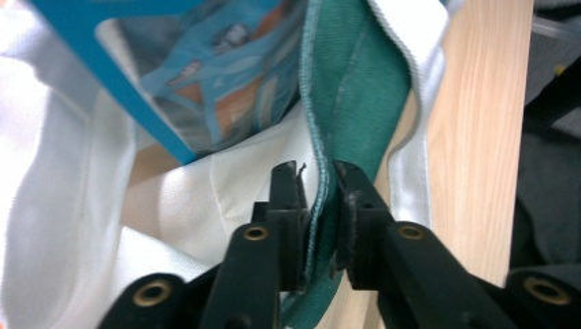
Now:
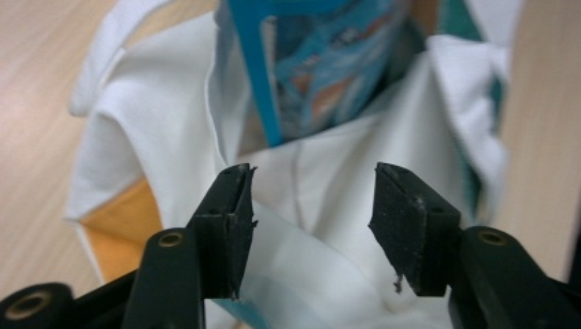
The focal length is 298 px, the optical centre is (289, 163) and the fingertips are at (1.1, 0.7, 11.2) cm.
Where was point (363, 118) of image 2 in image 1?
[287, 121]
